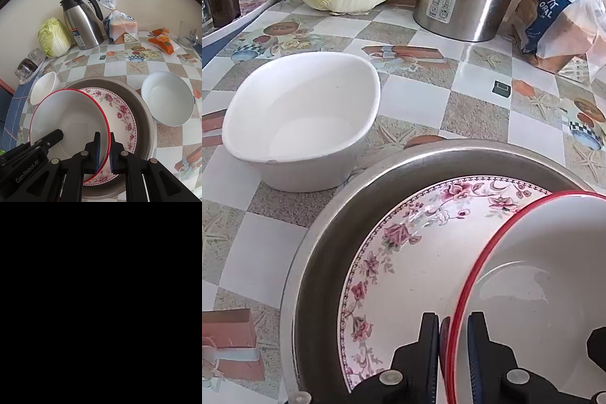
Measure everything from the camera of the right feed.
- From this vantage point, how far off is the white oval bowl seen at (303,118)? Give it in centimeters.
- 25.7 centimetres
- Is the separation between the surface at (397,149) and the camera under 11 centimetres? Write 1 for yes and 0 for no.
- 0
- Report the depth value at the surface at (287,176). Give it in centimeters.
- 18.7 centimetres
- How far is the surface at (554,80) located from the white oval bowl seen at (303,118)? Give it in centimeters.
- 31.6 centimetres
